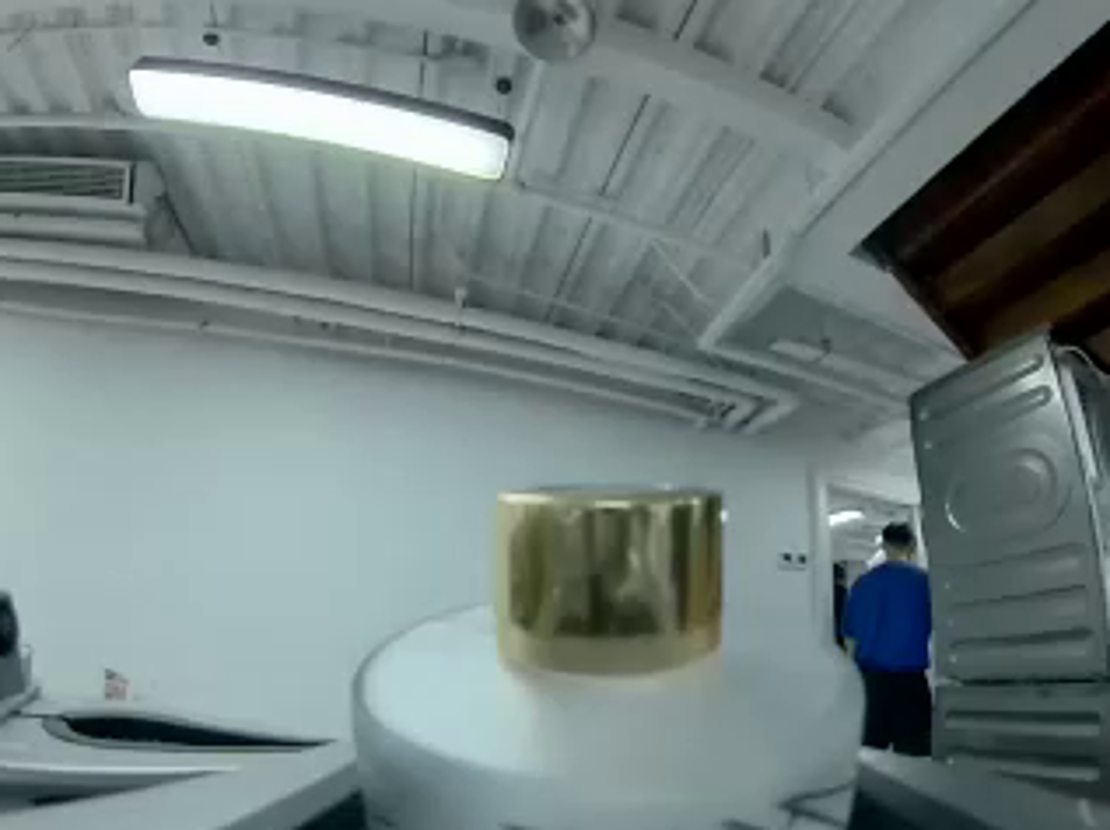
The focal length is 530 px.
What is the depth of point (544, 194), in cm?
158.6
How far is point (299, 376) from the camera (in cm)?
218.0
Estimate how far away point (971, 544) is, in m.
1.174
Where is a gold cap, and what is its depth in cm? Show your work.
Position in the image: (614, 583)
Edges: (609, 492), (609, 674)
Apparent size = 674 - 492 = 182 px
Actual size ≈ 2.1 cm
Distance = focal length × actual size / apparent size = 530 × 2.1 / 182 = 6.1 cm
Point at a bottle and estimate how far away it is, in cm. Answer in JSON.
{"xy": [604, 807], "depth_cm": 4.8}
